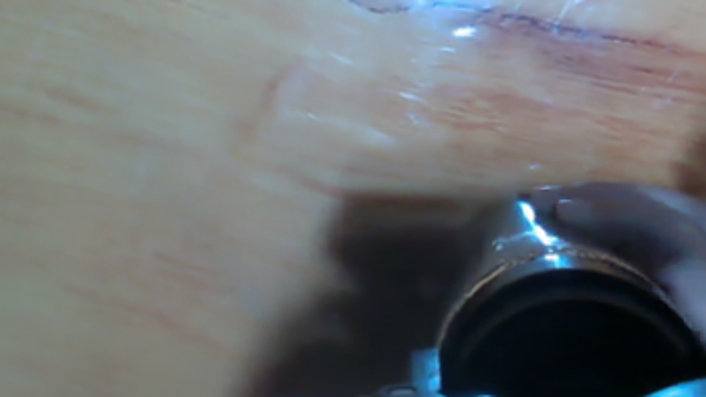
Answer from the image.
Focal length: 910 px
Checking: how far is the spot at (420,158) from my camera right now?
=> 30.9 cm
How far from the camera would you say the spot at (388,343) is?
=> 31.9 cm
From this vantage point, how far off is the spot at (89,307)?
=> 32.6 cm
